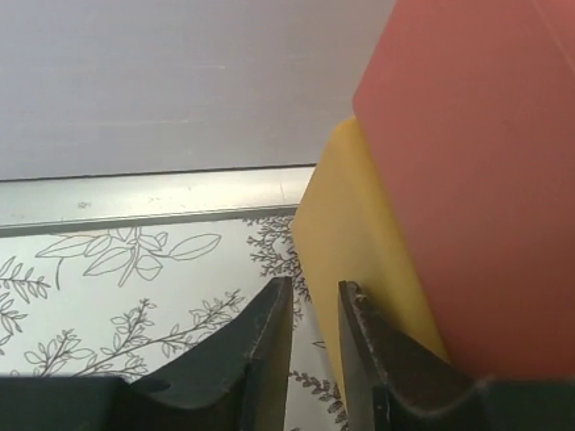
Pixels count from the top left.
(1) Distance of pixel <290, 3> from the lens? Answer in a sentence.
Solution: The estimated depth of pixel <290, 3> from the camera is 16.3 centimeters.
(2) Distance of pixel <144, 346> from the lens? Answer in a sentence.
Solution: The estimated depth of pixel <144, 346> from the camera is 17.6 centimeters.
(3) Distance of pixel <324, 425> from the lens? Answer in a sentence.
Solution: The estimated depth of pixel <324, 425> from the camera is 17.6 centimeters.
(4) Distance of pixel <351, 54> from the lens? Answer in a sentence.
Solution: The estimated depth of pixel <351, 54> from the camera is 19.0 centimeters.
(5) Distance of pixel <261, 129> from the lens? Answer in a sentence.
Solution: The estimated depth of pixel <261, 129> from the camera is 21.6 centimeters.
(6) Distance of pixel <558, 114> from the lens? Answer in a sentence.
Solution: The estimated depth of pixel <558, 114> from the camera is 7.2 centimeters.
